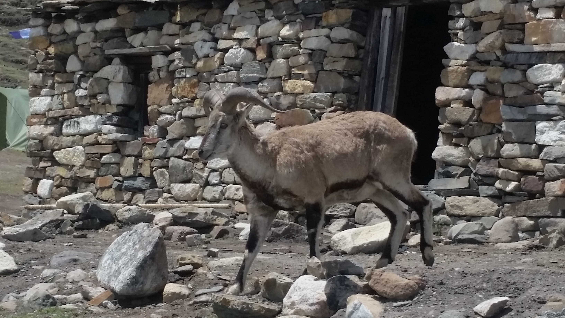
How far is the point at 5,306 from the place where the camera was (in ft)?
21.0

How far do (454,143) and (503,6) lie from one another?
161 centimetres

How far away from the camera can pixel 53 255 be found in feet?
26.5

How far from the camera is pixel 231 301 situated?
538 centimetres

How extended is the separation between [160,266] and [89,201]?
16.8ft

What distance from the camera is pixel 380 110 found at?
9.70m

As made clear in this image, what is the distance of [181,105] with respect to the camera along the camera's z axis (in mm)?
11180

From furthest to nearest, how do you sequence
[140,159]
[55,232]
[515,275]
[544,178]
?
[140,159], [55,232], [544,178], [515,275]

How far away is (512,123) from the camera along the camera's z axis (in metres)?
8.32

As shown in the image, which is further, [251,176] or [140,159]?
[140,159]

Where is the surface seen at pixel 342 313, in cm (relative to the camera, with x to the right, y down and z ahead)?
(41, 105, 523)

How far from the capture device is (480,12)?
8.57 metres

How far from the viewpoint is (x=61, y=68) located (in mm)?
12828

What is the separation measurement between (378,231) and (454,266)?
150cm

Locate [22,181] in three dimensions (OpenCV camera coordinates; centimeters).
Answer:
(-598, 52, 1770)

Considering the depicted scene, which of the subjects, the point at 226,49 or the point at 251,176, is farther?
the point at 226,49

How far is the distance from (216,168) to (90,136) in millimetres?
2717

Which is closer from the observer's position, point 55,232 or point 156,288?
point 156,288

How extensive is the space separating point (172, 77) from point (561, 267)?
6.73 meters

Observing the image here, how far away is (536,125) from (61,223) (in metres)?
5.91

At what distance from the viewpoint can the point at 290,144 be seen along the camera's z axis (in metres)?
6.36

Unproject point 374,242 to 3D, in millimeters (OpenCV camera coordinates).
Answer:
(924, 835, 7715)

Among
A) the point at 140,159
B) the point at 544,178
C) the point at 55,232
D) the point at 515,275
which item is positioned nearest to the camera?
the point at 515,275
